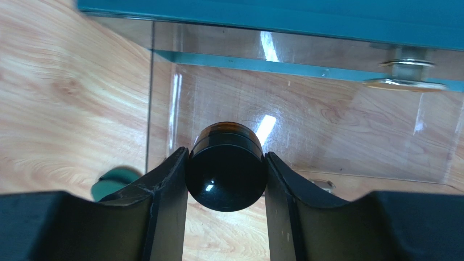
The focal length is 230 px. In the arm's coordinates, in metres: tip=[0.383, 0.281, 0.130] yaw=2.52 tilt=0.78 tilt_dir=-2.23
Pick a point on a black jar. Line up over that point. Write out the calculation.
Black jar: at (226, 174)
Where the gripper would land: (227, 156)
Offset right in the picture ~ -0.001 m
Offset up in the picture ~ -0.004 m
Picture right, in the arm's axes = (cos(yaw), sin(yaw)) = (cos(2.52), sin(2.52)) = (-0.813, 0.582)
Picture up, in the arm's axes = (-sin(yaw), cos(yaw)) = (-0.582, -0.813)
Move = offset right * picture right + offset up * picture up = -0.001 * (-0.813, 0.582) + (-0.004) * (-0.582, -0.813) = (0.003, 0.003) m
New position = tip + move = (0.383, 0.281) + (0.003, 0.003) = (0.386, 0.284) m
Distance to move = sqrt(0.003**2 + 0.003**2) = 0.004 m
Lined up before the move (within 0.02 m)? 0.004 < 0.02, so yes
